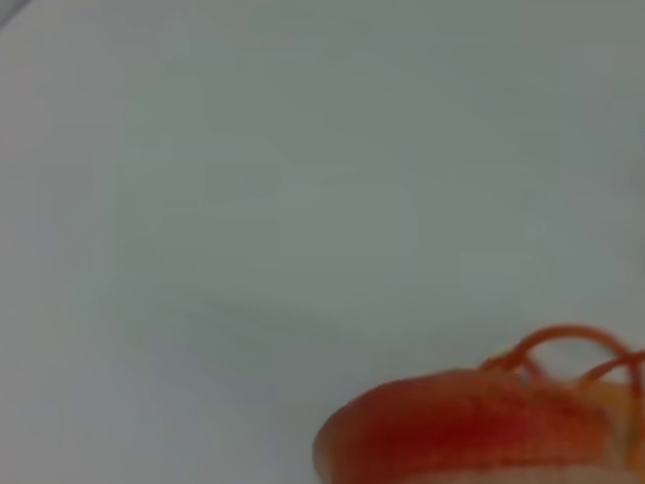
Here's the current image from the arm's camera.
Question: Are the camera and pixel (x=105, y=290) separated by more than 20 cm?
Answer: yes

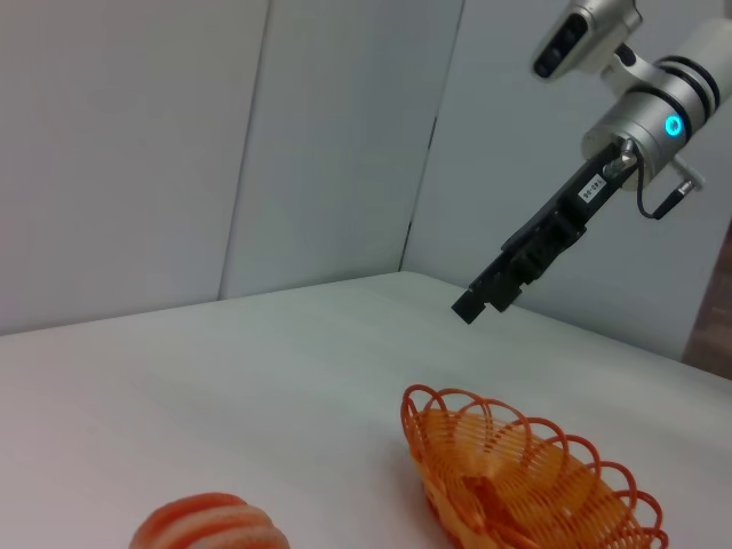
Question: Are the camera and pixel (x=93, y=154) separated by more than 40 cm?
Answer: yes

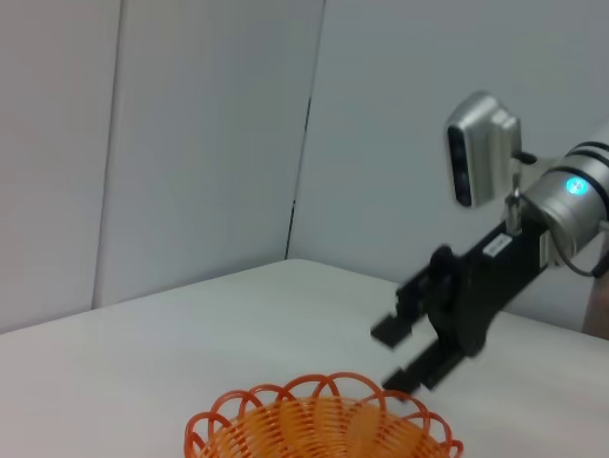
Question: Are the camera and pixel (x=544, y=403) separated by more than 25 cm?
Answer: yes

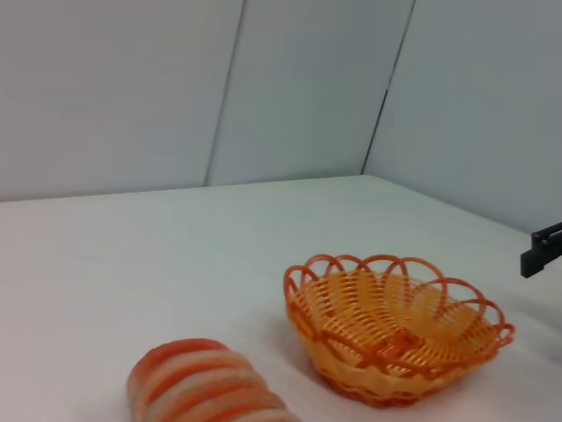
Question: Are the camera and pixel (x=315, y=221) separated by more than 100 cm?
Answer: no

